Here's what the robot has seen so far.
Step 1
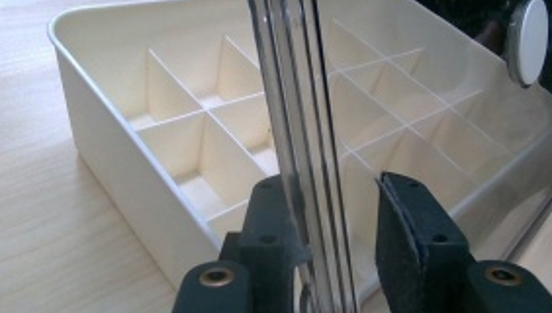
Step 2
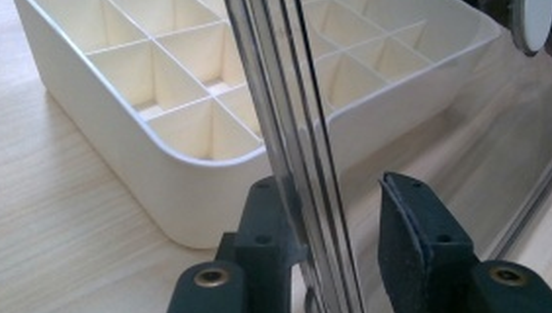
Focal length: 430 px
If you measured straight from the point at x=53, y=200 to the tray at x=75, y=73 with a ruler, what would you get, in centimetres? 7.0 cm
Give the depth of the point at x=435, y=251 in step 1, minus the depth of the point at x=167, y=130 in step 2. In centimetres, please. -15.9 cm
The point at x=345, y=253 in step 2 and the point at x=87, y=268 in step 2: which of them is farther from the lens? The point at x=87, y=268 in step 2
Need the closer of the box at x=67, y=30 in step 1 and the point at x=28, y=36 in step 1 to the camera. The box at x=67, y=30 in step 1
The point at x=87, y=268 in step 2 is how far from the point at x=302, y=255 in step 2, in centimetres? 16.5 cm
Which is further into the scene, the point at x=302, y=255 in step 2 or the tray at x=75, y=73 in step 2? The tray at x=75, y=73 in step 2
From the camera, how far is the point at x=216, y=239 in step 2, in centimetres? 22.1 cm
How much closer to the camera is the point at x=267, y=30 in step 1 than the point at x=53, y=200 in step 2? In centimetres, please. 16.4 cm
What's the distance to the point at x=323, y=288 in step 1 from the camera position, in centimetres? 8.5 cm
